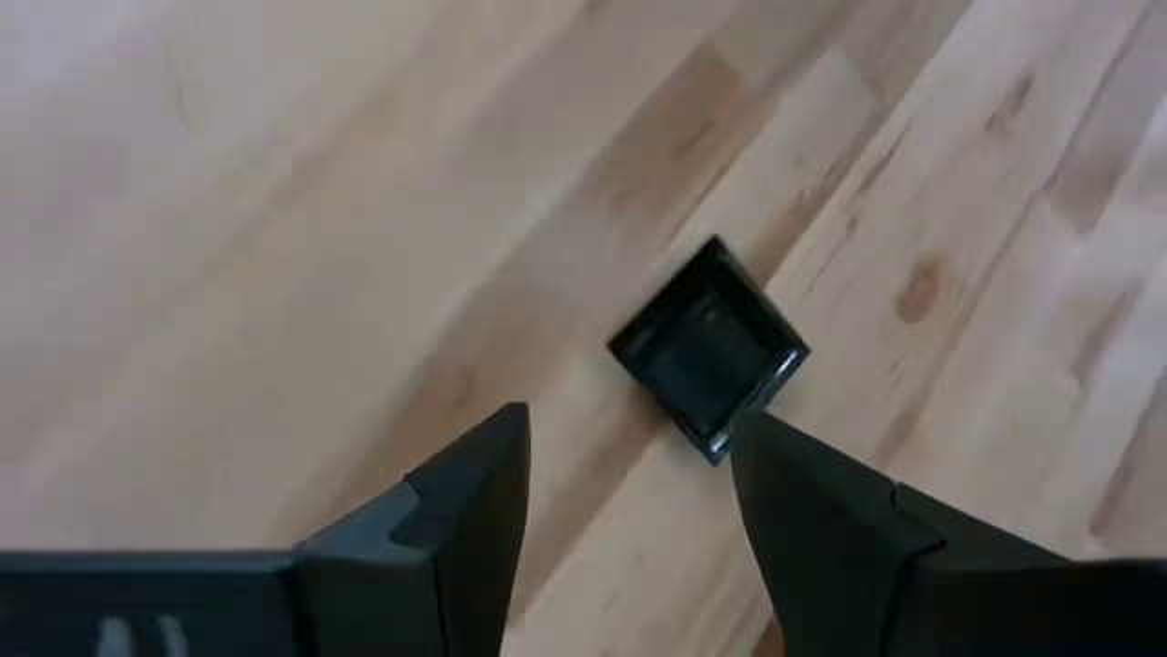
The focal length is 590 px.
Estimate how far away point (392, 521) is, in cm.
6.3
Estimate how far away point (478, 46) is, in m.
0.22
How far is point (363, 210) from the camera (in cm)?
20.1
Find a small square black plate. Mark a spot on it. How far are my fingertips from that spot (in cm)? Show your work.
Where the fingertips would meet: at (642, 437), depth ≈ 11.0 cm
Small square black plate: at (712, 349), depth ≈ 22.5 cm
Ahead = object depth - fingertip depth = 22.5 - 11.0 = 11.5 cm
Right of the fingertips ≈ 3.7 cm
Down from the fingertips ≈ -1.3 cm
Straight-line distance = √(ahead² + right² + down²) = √(11.5² + 3.7² + (-1.3)²) = 12.2 cm
